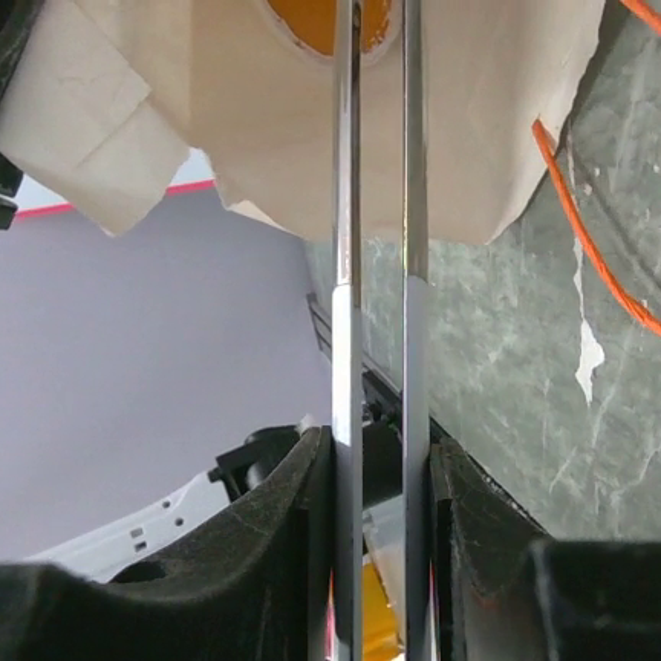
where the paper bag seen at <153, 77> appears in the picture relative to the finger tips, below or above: above
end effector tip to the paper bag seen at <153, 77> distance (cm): 16.3
